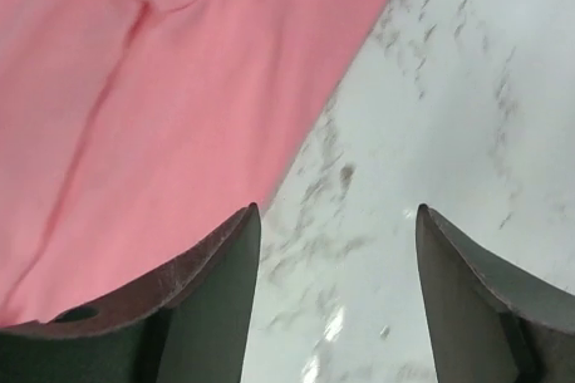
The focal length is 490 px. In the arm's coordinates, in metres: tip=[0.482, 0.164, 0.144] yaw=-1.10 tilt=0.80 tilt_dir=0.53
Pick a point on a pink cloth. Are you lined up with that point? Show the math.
Pink cloth: at (171, 8)
Where the gripper would land if lowered straight down: (353, 170)
Offset right in the picture: about -0.103 m
Offset up in the picture: about 0.093 m
Picture right, in the arm's axes = (cos(yaw), sin(yaw)) = (cos(-1.10), sin(-1.10)) = (0.454, -0.891)
Picture up, in the arm's axes = (-sin(yaw), cos(yaw)) = (0.891, 0.454)
Move = offset right * picture right + offset up * picture up = -0.103 * (0.454, -0.891) + 0.093 * (0.891, 0.454) = (0.036, 0.134) m
Target = tip + move = (0.482, 0.164) + (0.036, 0.134) = (0.518, 0.298) m
Distance to move = sqrt(0.036^2 + 0.134^2) = 0.139 m
Lined up (within 0.02 m)? 0.139 >= 0.02, so no
